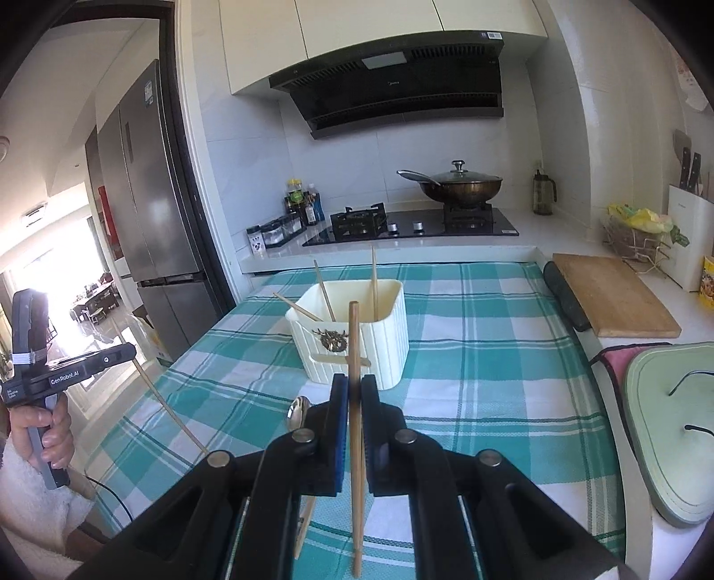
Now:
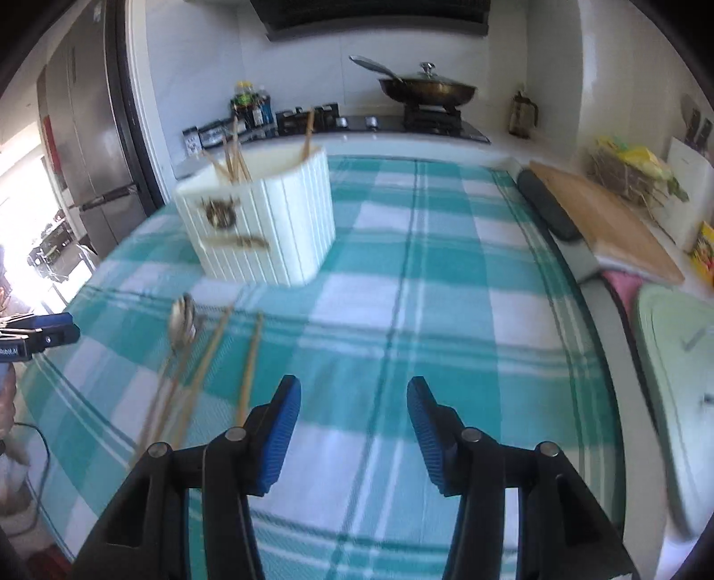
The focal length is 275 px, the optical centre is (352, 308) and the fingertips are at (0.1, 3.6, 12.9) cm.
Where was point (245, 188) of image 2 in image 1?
[356, 326]
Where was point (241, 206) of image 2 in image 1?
[352, 338]
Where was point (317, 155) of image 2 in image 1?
[399, 293]
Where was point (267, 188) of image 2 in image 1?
[373, 327]
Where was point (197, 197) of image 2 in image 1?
[313, 327]
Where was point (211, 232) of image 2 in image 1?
[322, 351]
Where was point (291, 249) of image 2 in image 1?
[386, 367]
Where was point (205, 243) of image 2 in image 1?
[315, 358]
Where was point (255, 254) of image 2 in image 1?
[358, 369]
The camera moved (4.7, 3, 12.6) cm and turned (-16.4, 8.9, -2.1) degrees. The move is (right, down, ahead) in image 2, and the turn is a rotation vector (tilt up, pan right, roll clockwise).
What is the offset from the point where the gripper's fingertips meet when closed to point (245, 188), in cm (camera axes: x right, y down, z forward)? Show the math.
Match in image 1: (356, 326)
Lens distortion: too large to triangulate
Depth ≈ 21.4 cm
Right of the camera ≈ -9.5 cm
Down from the camera ≈ -10.7 cm
From the fingertips = (right, down, depth) - fingertips = (-9.5, -10.7, 21.4) - (0.1, 3.6, 12.9) = (-9.6, -14.3, 8.5) cm
Would the fingertips close on that exact spot? no
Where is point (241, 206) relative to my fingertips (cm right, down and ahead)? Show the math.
Match in image 1: (352, 338)
Lens distortion: too large to triangulate
Depth ≈ 22.9 cm
Right of the camera ≈ -10.3 cm
Down from the camera ≈ -9.5 cm
From the fingertips = (right, down, depth) - fingertips = (-10.3, -9.5, 22.9) - (0.1, 3.6, 12.9) = (-10.4, -13.1, 10.0) cm
Would the fingertips close on that exact spot? no
